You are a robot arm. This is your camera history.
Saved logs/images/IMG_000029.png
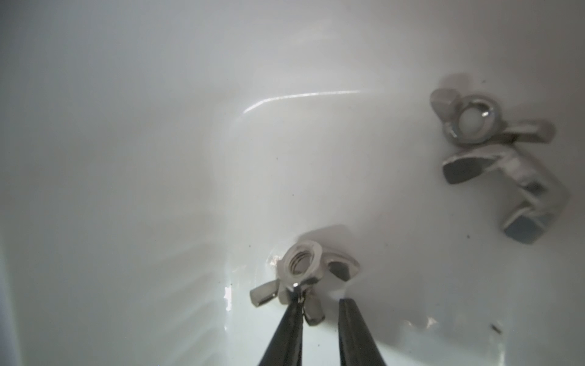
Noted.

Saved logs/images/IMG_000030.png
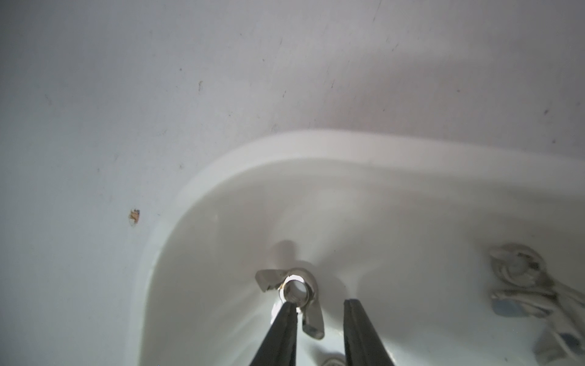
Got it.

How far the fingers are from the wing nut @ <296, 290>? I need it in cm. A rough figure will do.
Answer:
1 centimeter
